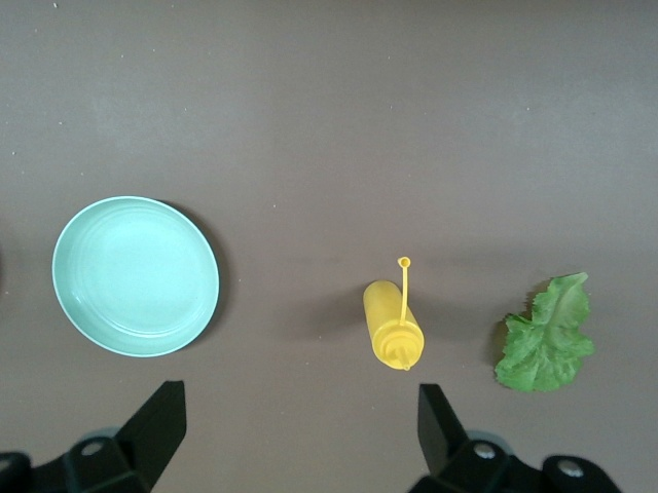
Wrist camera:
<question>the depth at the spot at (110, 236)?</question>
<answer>48.1 cm.</answer>
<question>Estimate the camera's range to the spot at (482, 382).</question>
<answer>52.6 cm.</answer>
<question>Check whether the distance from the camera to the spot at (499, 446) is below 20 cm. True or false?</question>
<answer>True.</answer>
